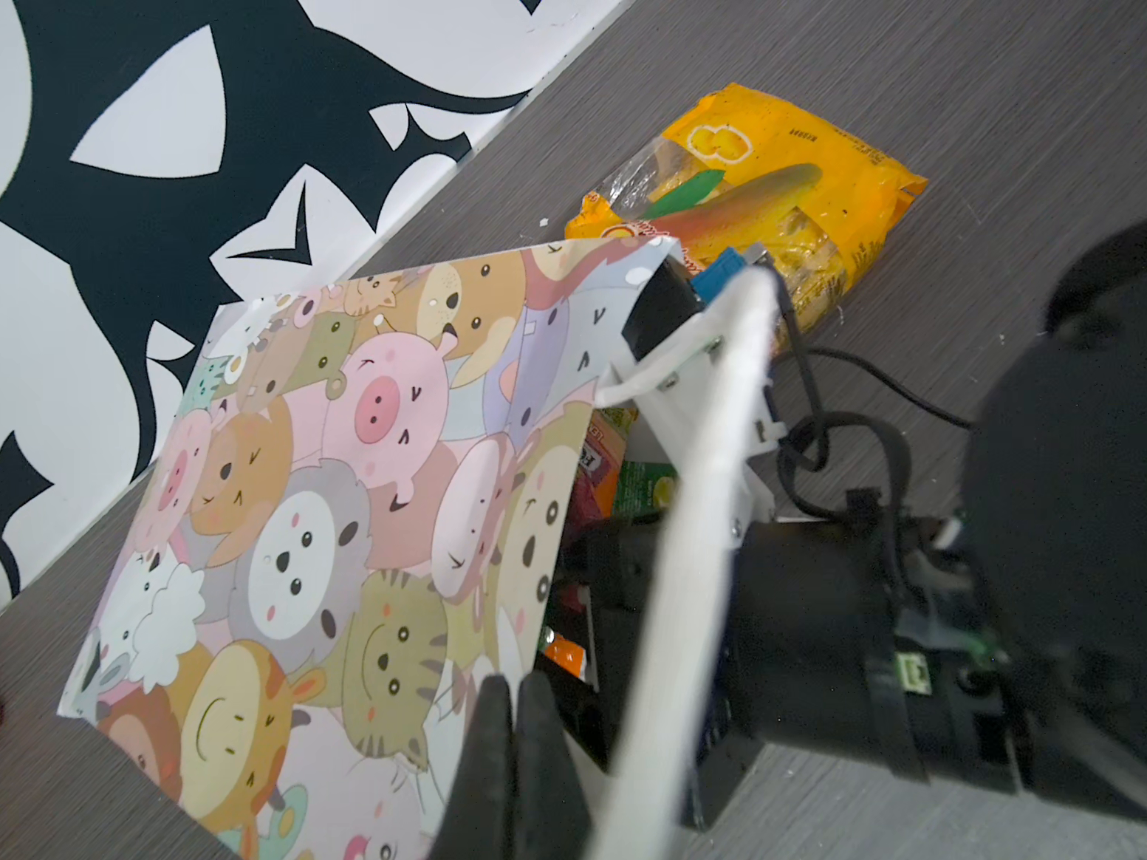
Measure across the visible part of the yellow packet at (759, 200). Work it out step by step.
True span ≈ 14.0 cm
Edge pixels: (637, 153), (880, 248)
Span in the image = √((880 − 637)² + (248 − 153)²) = 261 px
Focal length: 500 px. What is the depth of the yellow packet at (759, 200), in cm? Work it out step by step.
Depth = focal length × true span ÷ span in the image = 500 × 14.0 ÷ 261 = 26.8 cm
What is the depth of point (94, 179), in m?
0.325
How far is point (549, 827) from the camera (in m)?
0.059
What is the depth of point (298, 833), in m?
0.162
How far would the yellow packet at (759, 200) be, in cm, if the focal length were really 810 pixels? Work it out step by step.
Depth = focal length × true span ÷ span in the image = 810 × 14.0 ÷ 261 = 43.4 cm
